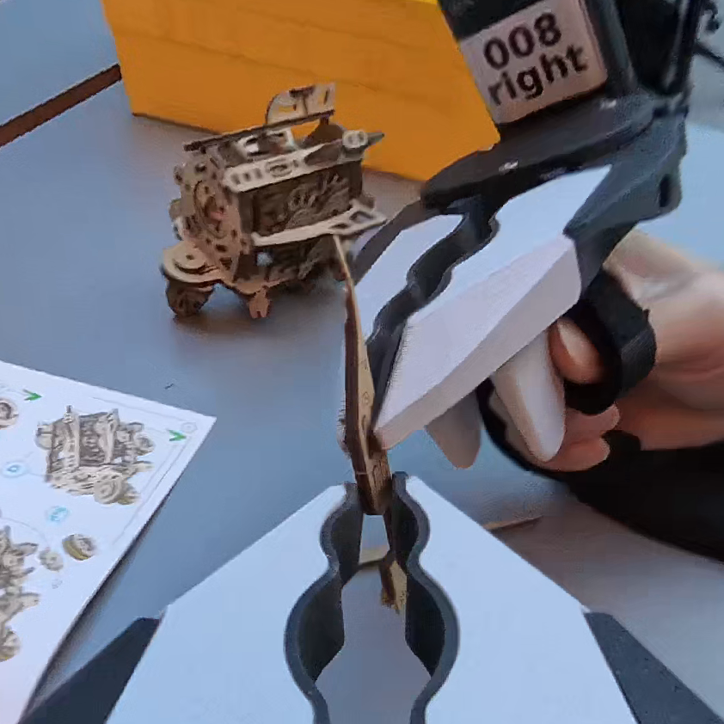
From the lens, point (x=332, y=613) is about 3.8 in away.
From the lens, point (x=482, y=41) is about 9.8 in away.
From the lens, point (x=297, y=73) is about 19.5 in away.
